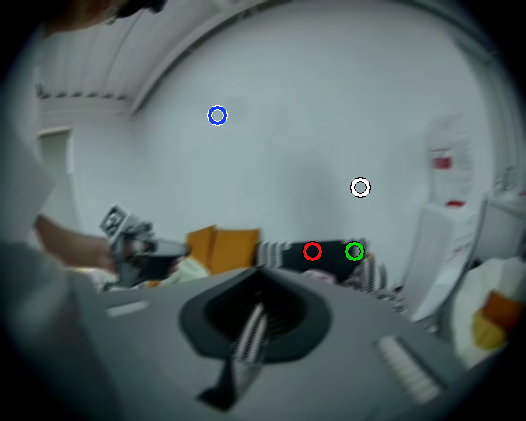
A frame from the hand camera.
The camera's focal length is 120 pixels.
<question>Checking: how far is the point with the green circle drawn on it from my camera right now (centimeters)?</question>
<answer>73.6 cm.</answer>
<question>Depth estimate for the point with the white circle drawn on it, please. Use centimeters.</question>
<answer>66.9 cm.</answer>
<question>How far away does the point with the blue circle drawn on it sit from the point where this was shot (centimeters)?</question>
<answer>91.6 cm.</answer>
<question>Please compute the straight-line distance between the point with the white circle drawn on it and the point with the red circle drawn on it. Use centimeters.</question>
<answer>55.0 cm.</answer>
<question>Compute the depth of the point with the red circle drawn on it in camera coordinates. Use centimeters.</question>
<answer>85.1 cm.</answer>
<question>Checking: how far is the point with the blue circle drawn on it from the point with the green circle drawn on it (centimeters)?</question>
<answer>156.6 cm.</answer>
